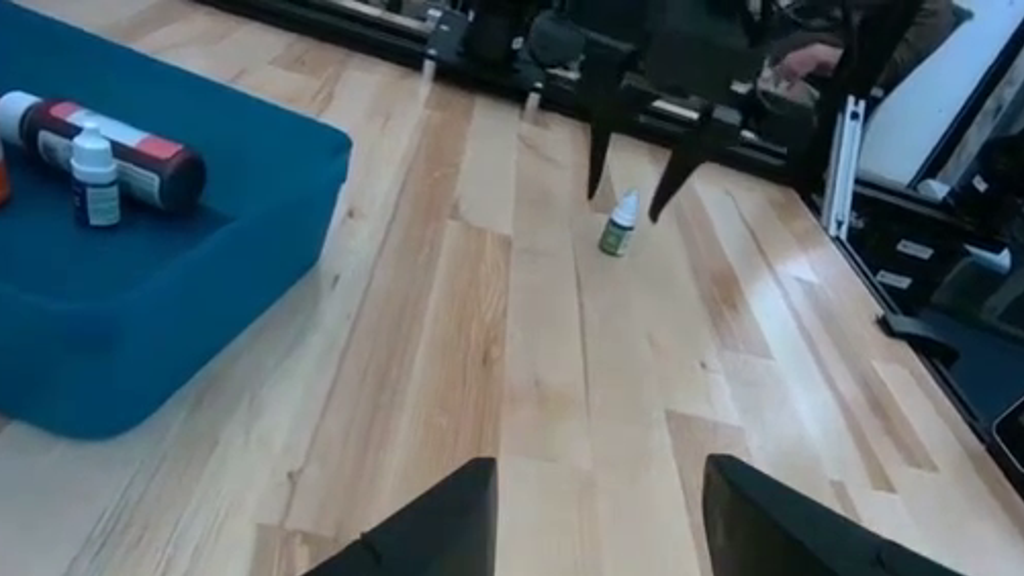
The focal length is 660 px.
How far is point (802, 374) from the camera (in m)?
0.426
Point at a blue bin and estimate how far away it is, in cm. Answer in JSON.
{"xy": [66, 336], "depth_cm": 19.3}
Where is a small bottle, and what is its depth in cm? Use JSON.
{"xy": [616, 233], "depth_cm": 46.6}
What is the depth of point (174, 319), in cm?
23.6
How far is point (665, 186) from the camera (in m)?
0.455
